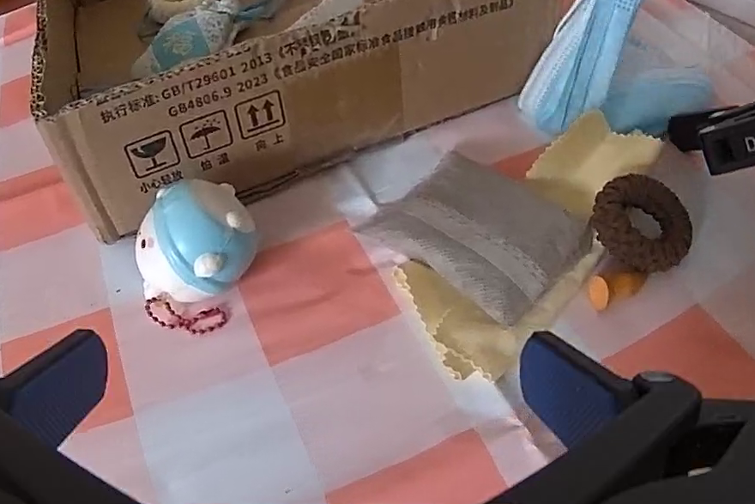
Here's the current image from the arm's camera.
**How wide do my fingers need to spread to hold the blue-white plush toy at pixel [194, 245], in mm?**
roughly 47 mm

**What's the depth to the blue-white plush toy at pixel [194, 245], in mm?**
The depth is 233 mm.

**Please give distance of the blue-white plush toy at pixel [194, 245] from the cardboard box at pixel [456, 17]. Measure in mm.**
Roughly 152 mm.

